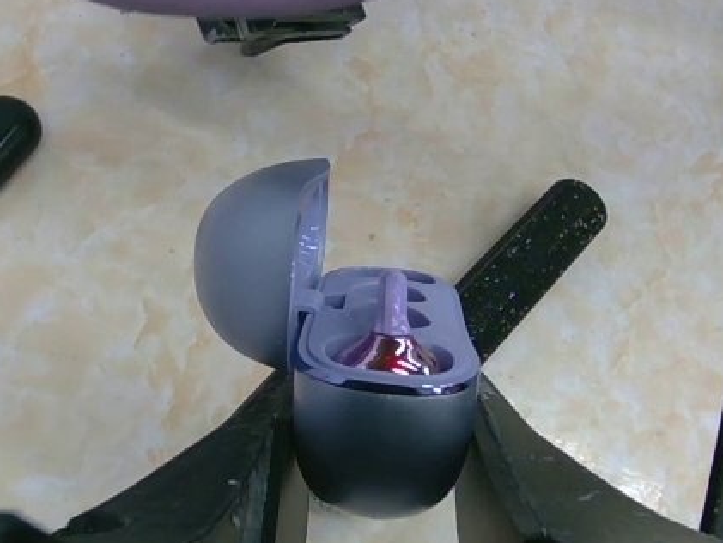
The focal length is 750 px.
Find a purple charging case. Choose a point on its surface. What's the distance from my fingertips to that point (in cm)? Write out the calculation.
Where the fingertips would meet: at (379, 389), depth: about 14.9 cm
Purple charging case: at (385, 425), depth: about 9.9 cm
Ahead = object depth - fingertip depth = 9.9 - 14.9 = -5.0 cm
Right of the fingertips: about 0.1 cm
Down from the fingertips: about -0.2 cm
Straight-line distance = sqrt(ahead^2 + right^2 + down^2) = sqrt((-5.0)^2 + 0.1^2 + (-0.2)^2) = 5.0 cm
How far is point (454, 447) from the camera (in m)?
0.105
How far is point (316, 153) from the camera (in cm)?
44.7
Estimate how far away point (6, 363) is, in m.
0.364
